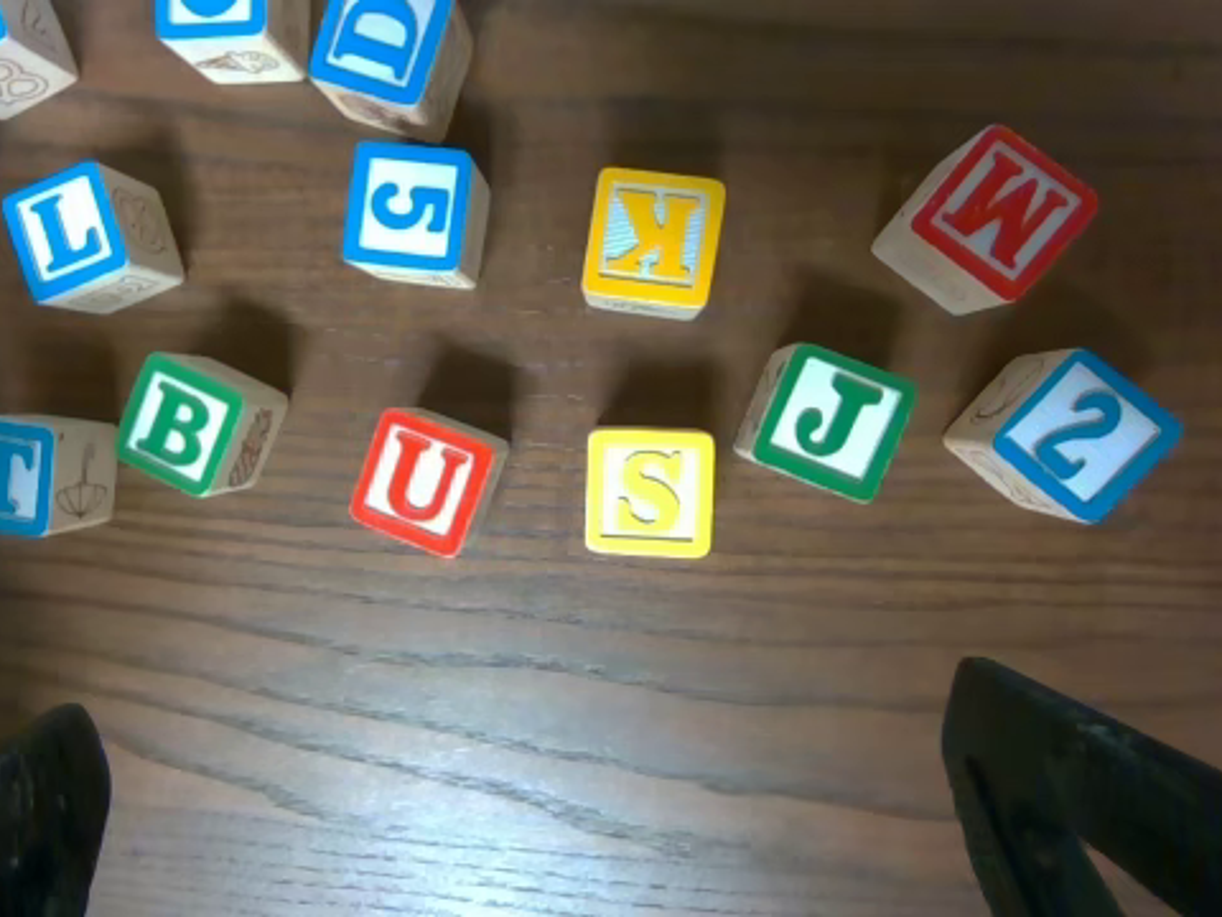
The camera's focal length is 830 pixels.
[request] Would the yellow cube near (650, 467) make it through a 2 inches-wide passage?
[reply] yep
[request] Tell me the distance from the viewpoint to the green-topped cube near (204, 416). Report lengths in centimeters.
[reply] 21.4 centimeters
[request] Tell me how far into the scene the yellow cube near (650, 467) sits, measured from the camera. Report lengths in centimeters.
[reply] 19.8 centimeters
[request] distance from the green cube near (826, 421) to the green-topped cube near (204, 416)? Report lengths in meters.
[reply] 0.154 meters
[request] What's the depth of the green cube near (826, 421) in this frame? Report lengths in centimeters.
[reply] 19.1 centimeters
